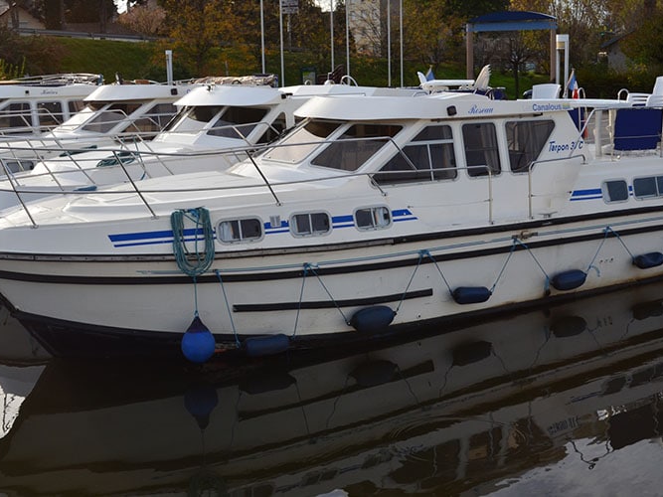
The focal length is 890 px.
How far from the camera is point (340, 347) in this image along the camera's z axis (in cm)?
1005

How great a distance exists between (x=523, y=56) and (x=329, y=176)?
34.1 metres

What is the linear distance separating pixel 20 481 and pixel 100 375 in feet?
7.06

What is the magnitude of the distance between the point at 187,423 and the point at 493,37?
40643 millimetres

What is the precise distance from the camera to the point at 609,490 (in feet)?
23.1

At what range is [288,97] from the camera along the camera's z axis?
557 inches

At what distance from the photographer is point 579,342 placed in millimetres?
10357

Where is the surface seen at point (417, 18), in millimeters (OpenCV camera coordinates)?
(4095, -10895, 42111)

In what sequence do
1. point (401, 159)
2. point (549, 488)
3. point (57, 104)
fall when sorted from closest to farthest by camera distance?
point (549, 488)
point (401, 159)
point (57, 104)

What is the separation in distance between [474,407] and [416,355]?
1.39 m

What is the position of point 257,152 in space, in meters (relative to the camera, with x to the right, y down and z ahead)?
(-1.03, -1.34, 12.43)

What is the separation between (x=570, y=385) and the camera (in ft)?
30.2

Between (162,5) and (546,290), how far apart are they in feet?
121

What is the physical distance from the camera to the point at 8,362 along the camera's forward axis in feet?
34.4

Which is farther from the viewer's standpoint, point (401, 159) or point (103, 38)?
point (103, 38)

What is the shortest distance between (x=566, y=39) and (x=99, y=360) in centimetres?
1250

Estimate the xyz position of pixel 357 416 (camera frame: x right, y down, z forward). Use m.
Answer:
(0.25, 1.62, 8.57)

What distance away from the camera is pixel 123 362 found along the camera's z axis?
983 cm

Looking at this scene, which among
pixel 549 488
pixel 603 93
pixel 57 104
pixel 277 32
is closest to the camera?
pixel 549 488

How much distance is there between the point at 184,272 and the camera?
8908 mm

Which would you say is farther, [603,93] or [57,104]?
[603,93]

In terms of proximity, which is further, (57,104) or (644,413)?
(57,104)

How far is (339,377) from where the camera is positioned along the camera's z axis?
9.45m
